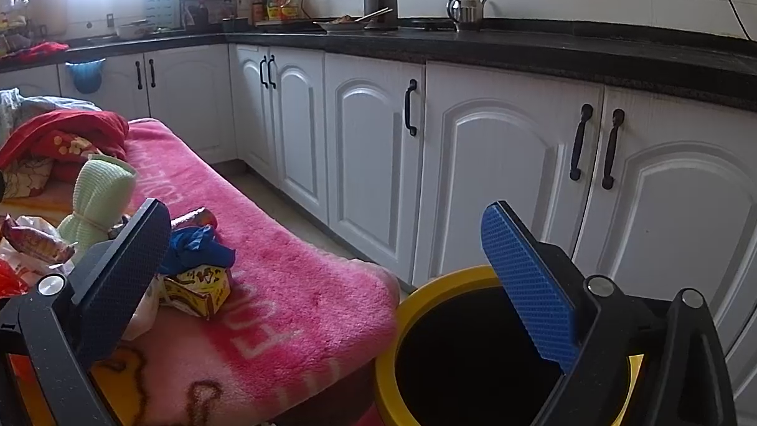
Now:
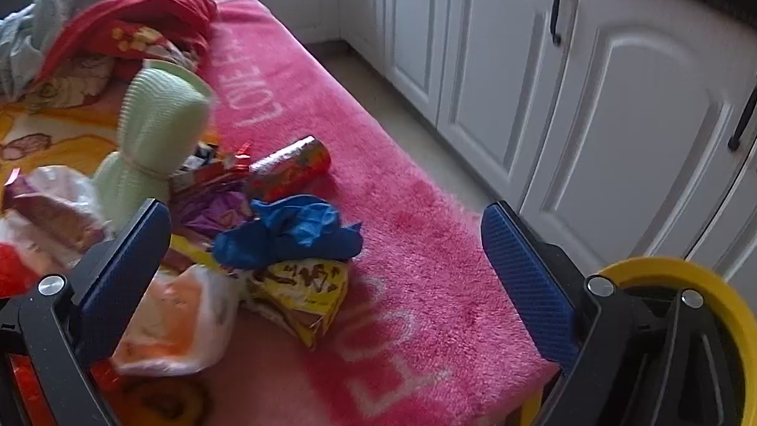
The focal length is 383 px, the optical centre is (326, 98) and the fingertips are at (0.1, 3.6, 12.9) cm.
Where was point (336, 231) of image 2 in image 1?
[216, 246]
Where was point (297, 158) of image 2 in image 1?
[193, 220]
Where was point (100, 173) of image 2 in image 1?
[61, 227]
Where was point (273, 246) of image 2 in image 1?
[179, 259]
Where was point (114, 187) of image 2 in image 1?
[72, 235]
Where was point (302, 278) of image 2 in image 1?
[198, 278]
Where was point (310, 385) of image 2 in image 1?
[209, 343]
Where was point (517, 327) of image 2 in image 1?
[351, 305]
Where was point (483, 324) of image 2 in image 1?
[324, 304]
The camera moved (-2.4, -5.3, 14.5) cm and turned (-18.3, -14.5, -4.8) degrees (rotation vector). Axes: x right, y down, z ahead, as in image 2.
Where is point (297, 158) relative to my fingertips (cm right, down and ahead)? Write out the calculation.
In image 1: (193, 220)
Lens distortion: too large to triangulate
Depth by eye ~ 28.6 cm
Right of the camera = (x - centre x) * depth / focal length = (297 - 326) * 28.6 / 383 = -2.2 cm
Down from the camera = (y - centre y) * depth / focal length = (158 - 98) * 28.6 / 383 = 4.5 cm
Offset = (right, down, depth) - fingertips = (-2.2, 4.5, 28.6) - (0.1, 3.6, 12.9) = (-2.3, 0.9, 15.7) cm
Between the fingers? no
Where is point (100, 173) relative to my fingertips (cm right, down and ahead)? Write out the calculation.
In image 1: (61, 227)
Lens distortion: too large to triangulate
Depth by eye ~ 24.3 cm
Right of the camera ~ -16.7 cm
Down from the camera ~ 5.5 cm
Offset = (right, down, depth) - fingertips = (-16.7, 5.5, 24.3) - (0.1, 3.6, 12.9) = (-16.8, 1.9, 11.4) cm
Between the fingers? no
